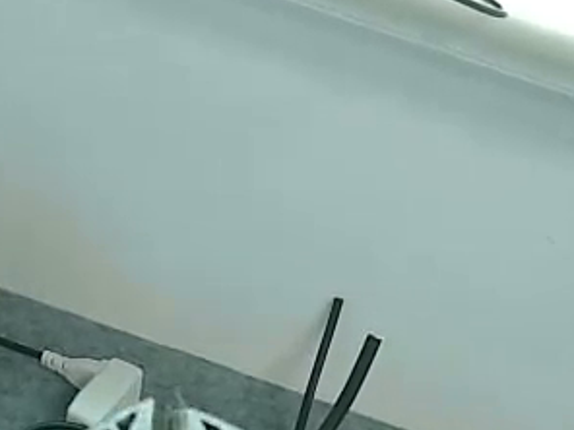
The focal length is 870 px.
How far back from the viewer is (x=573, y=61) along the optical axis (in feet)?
1.243

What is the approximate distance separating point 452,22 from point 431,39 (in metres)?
0.012

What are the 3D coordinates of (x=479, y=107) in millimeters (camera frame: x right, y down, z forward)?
(91, -51, 421)

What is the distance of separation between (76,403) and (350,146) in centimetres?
19.6

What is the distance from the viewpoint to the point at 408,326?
0.496 metres

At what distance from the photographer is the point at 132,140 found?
468 mm

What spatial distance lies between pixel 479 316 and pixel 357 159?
0.377 ft

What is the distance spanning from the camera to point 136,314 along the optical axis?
531 millimetres

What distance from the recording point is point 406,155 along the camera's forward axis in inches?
17.40

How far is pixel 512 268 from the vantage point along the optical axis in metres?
0.464

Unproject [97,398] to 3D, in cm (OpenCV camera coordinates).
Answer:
(-10.1, 9.8, 45.9)

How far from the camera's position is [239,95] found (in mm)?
442

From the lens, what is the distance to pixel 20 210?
0.507 m

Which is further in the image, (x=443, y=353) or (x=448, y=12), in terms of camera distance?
(x=443, y=353)

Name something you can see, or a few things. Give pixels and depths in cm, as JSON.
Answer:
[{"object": "wall", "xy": [185, 136], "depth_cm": 46.1}]

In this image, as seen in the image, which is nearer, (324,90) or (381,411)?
(324,90)

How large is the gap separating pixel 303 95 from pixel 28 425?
0.228 meters

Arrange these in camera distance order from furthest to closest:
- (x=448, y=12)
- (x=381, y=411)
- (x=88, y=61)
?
(x=381, y=411)
(x=88, y=61)
(x=448, y=12)
